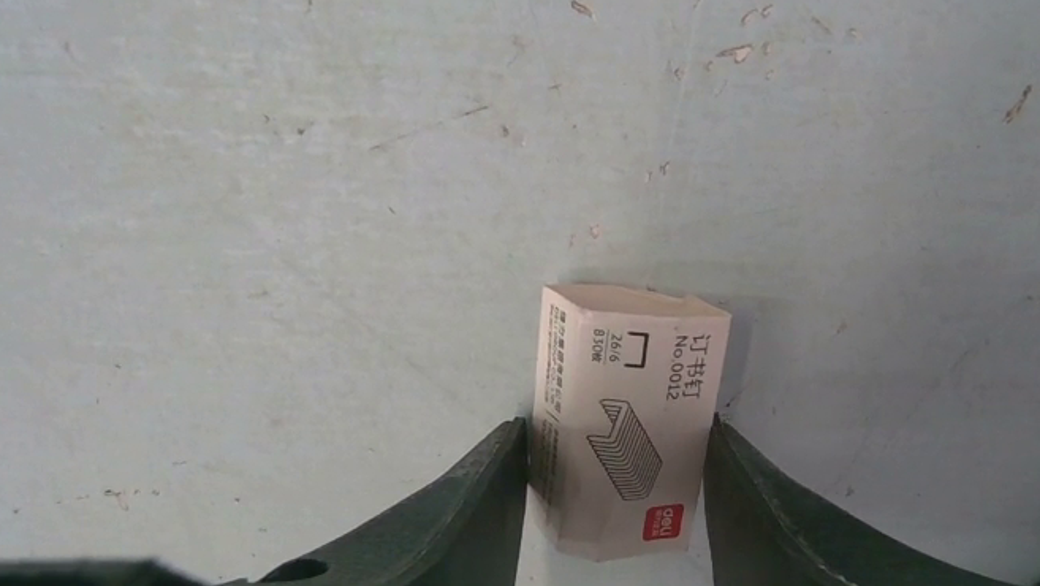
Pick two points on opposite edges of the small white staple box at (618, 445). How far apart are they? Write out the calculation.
Actual size ≈ 5.5 cm
Endpoints: (605, 559), (638, 291)
Size in pixels = √((638 - 605)² + (559 - 291)²) = 270 px
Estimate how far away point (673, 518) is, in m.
0.14
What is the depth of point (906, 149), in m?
0.13
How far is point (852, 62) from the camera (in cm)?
12.5
